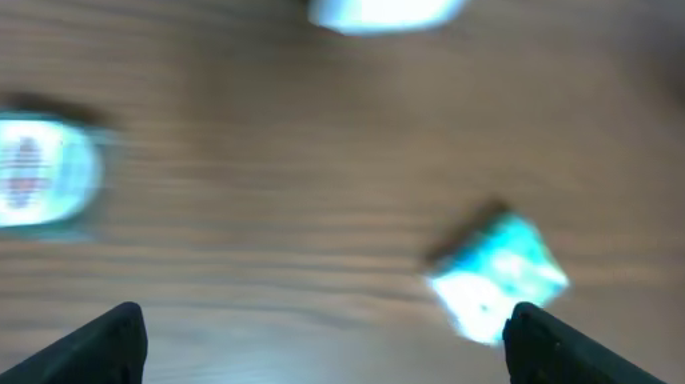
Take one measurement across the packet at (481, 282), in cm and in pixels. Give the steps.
True size: about 8.7 cm
Endpoints: (446, 310), (539, 236)
Size in the image = sqrt((539 - 446)^2 + (310 - 236)^2) = 119 px
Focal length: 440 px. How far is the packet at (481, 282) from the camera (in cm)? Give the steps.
Distance from the camera = focal length * true size / size in the image = 440 * 8.7 / 119 = 32.2 cm
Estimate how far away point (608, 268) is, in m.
0.332
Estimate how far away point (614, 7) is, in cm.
36.3
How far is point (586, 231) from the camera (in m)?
0.331
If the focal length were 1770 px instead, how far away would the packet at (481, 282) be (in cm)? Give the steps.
Distance from the camera = focal length * true size / size in the image = 1770 * 8.7 / 119 = 129.4 cm
